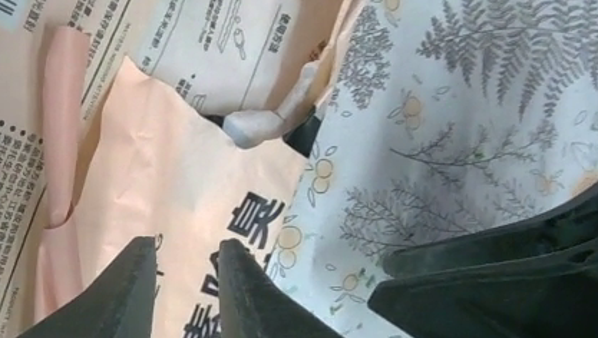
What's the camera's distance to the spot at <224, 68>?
Close to 25.8 centimeters.
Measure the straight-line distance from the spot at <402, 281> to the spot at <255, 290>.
Around 16.7 centimeters.
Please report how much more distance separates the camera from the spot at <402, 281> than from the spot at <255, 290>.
Estimated 15.7 centimeters.
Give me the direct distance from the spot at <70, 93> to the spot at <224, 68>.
Approximately 8.5 centimeters.
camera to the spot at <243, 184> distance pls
Roughly 25.4 centimeters.
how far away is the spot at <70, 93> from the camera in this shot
About 18.4 centimeters from the camera.
